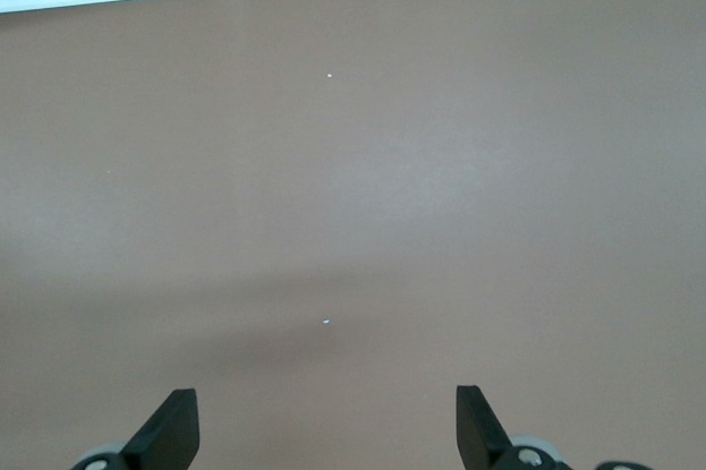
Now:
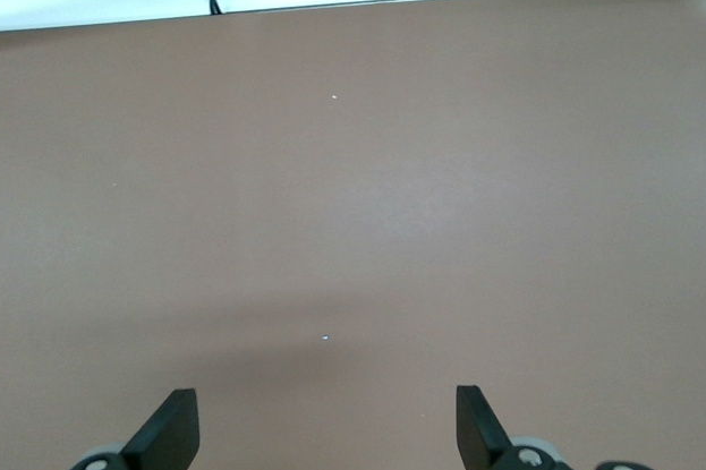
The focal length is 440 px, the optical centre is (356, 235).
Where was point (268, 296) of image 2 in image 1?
[267, 281]
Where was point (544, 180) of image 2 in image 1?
[547, 157]
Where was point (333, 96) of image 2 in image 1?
[328, 75]
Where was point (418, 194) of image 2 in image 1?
[417, 174]
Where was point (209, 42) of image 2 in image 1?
[197, 21]
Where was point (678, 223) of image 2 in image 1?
[685, 199]
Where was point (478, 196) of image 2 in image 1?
[479, 175]
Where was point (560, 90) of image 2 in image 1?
[563, 62]
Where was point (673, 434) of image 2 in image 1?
[676, 410]
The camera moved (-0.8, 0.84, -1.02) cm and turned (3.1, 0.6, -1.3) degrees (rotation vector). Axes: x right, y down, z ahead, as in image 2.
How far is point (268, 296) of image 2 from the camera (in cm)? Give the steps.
Match in image 1: (267, 281)
Lens distortion: small
Corrected for the turn = (267, 281) rotated by (-3.1, -0.6, 1.3) degrees = (260, 303)
Parallax in x = 260 - 268 = -8 px, too small to triangulate
Depth by eye ≈ 62.0 cm
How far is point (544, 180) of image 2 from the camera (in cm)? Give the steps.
Match in image 1: (547, 157)
Lens distortion: small
Corrected for the turn = (547, 157) rotated by (-3.1, -0.6, 1.3) degrees = (542, 186)
Parallax in y = 186 - 180 = 6 px, too small to triangulate
Depth by eye ≈ 61.7 cm
